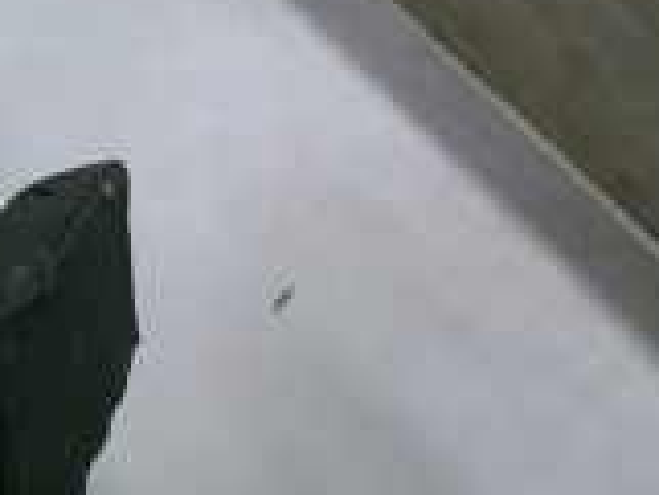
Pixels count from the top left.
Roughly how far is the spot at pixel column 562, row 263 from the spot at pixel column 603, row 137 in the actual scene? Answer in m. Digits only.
0.030
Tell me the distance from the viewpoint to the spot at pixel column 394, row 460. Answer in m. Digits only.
0.186
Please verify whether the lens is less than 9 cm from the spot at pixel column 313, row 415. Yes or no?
No.
